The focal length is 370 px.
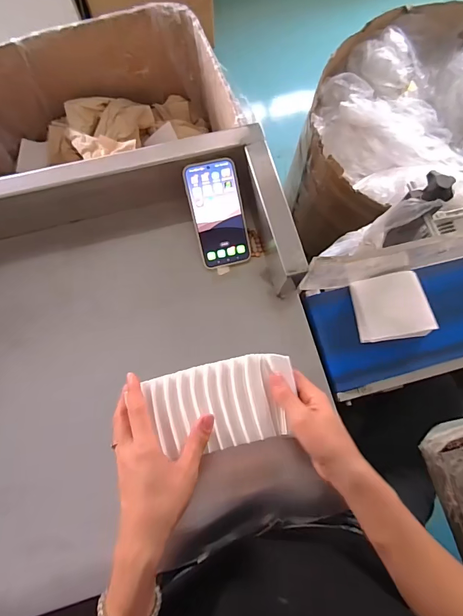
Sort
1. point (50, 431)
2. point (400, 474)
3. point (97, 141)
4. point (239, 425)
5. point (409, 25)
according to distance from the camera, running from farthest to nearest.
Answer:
point (409, 25), point (97, 141), point (400, 474), point (50, 431), point (239, 425)

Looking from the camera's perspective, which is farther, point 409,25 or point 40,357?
point 409,25

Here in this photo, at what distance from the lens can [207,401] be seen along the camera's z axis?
446 mm

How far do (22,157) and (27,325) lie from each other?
0.61 metres

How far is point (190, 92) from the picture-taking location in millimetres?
1002

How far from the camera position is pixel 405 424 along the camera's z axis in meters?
0.64

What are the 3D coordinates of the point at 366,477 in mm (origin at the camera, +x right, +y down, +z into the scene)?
(139, 172, 394)

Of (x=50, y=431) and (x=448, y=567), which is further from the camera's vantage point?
(x=50, y=431)

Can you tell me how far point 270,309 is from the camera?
563 mm

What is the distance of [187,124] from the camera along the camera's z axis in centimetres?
92.4

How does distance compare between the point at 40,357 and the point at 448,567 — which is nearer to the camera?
the point at 448,567

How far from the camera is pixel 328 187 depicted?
961 millimetres

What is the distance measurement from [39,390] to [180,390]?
8.70 inches

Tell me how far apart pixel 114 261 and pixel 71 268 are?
6.4 centimetres

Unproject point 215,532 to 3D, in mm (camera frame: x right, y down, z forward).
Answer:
(-21, 298, 524)

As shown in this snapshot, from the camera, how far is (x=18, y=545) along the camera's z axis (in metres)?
0.49

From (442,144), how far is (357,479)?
3.067ft

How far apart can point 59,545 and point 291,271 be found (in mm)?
454

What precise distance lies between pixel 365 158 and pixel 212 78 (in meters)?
0.47

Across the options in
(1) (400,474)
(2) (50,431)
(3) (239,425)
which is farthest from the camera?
(1) (400,474)

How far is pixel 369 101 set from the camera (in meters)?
0.95

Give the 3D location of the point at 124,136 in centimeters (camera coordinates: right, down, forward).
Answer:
(-26.3, -42.4, 90.2)

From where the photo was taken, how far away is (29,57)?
0.78m
